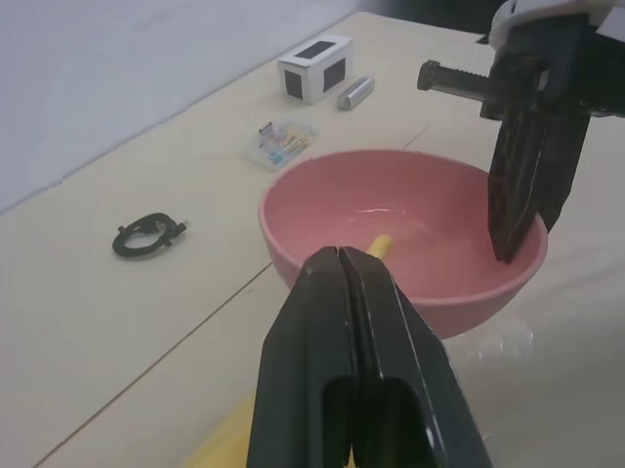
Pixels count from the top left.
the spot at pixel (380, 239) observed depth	221 millimeters.
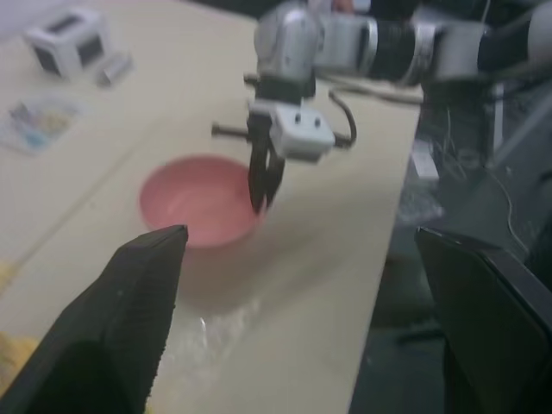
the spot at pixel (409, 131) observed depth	537 millimeters.
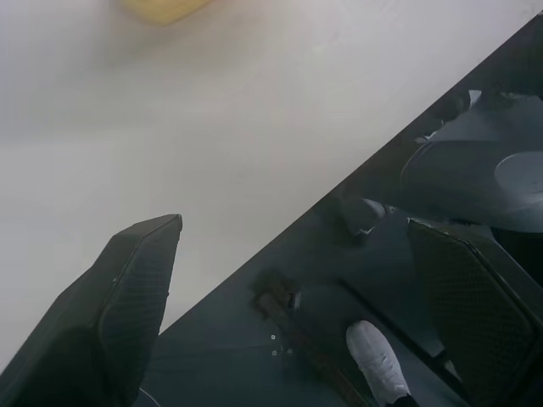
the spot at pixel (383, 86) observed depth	232 millimeters.
